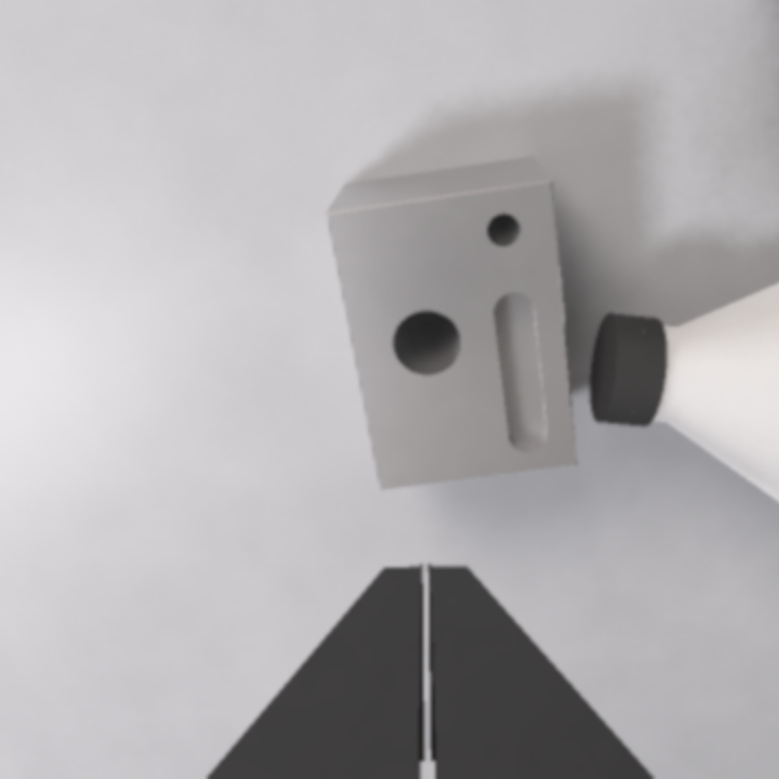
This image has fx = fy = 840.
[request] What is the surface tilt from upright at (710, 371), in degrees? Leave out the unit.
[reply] 51
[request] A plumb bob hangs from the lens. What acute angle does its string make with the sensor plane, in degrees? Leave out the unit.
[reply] 67
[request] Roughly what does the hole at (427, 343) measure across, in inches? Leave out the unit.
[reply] 0.7
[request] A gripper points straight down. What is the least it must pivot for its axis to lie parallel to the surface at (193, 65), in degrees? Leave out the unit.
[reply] 90
